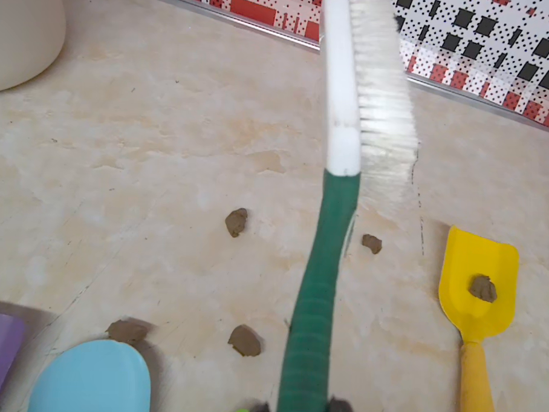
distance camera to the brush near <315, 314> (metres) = 0.095
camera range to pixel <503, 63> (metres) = 0.537
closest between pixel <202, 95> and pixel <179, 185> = pixel <179, 185>
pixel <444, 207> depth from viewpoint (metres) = 0.414
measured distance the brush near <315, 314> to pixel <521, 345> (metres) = 0.328
